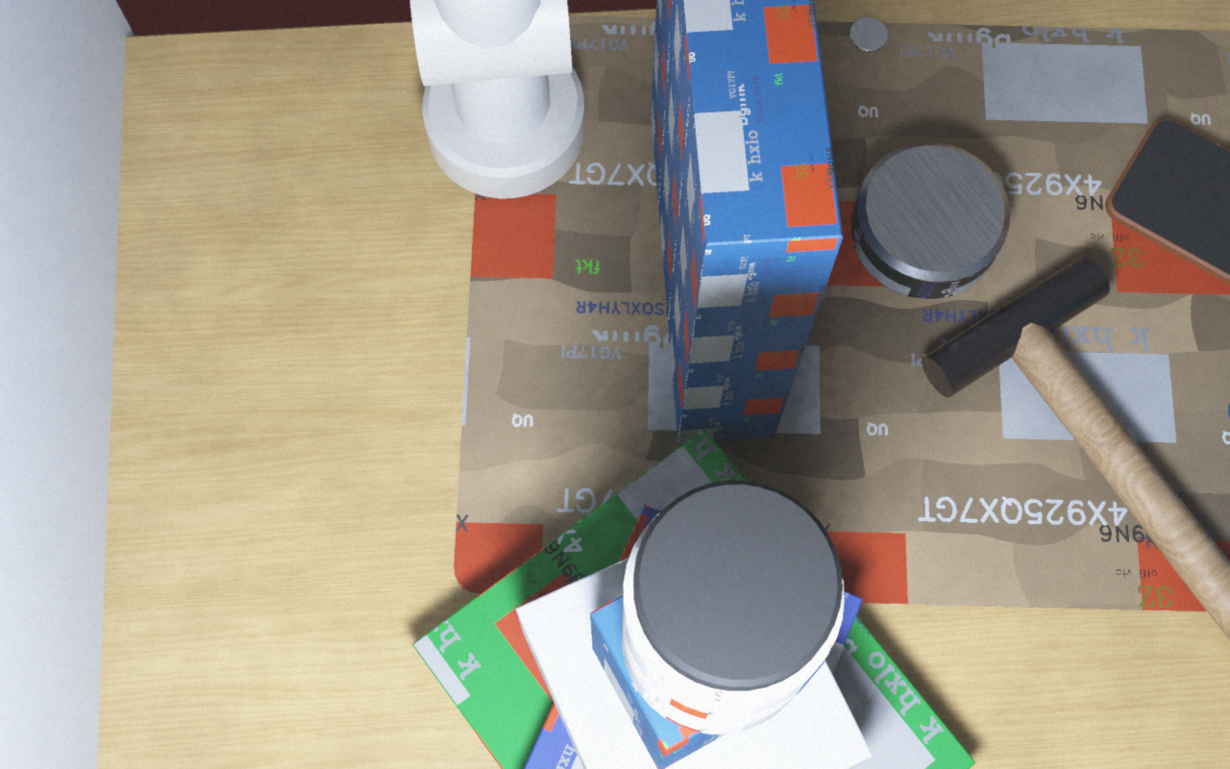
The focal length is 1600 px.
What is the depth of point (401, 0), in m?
1.703
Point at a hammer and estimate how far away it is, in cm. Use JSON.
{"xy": [1086, 417], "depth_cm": 86.5}
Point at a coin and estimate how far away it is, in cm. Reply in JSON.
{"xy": [869, 35], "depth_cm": 96.4}
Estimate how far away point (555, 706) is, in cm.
77.6
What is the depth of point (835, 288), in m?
0.914
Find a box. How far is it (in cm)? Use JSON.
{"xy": [741, 205], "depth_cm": 62.8}
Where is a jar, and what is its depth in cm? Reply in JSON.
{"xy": [729, 606], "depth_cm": 51.8}
